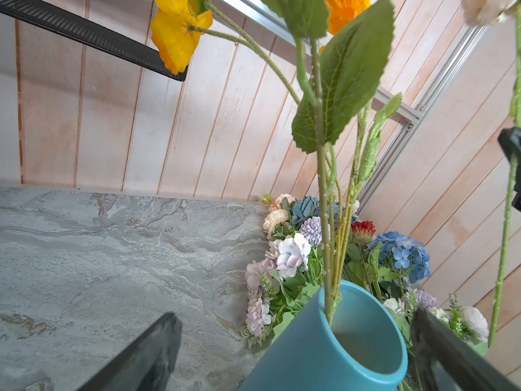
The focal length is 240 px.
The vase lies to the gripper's right.
